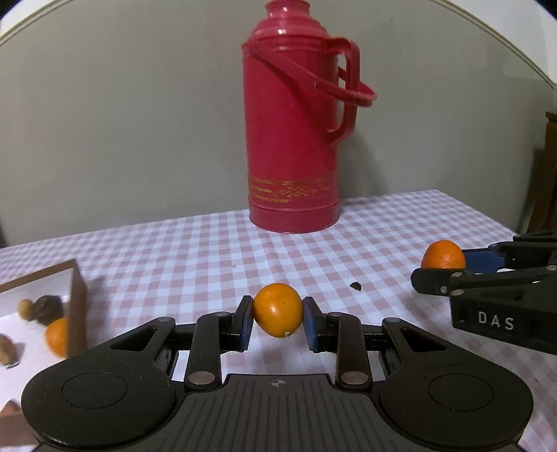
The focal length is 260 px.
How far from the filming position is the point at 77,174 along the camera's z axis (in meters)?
0.404

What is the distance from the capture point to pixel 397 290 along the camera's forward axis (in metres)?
0.259

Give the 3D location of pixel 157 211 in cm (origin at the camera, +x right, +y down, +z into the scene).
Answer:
(-24.4, -5.8, 48.2)

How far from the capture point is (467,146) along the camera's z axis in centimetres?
55.5

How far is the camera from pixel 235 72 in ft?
1.301

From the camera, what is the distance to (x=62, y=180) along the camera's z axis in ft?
1.309

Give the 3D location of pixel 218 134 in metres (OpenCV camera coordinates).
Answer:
(-0.112, -0.194, 0.444)

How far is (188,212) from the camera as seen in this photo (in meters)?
0.498

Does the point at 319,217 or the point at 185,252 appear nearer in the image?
the point at 185,252

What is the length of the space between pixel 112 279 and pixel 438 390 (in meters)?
0.354

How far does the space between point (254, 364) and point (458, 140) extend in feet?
2.351

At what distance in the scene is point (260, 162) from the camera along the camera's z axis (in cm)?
36.4

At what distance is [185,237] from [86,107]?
0.346 meters

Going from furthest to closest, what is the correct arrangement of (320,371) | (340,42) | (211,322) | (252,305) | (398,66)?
1. (398,66)
2. (340,42)
3. (320,371)
4. (252,305)
5. (211,322)

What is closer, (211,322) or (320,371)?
(211,322)

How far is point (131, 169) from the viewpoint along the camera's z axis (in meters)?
0.433

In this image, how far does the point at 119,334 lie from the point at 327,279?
230mm

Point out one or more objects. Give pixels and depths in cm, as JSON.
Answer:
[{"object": "pink-checked cloth", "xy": [195, 257], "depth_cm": 33.5}, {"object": "tall red thermos", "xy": [296, 139], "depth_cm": 32.9}, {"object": "small dark crumb", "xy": [355, 286], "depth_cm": 27.0}, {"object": "brown box", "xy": [77, 306], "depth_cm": 20.3}]
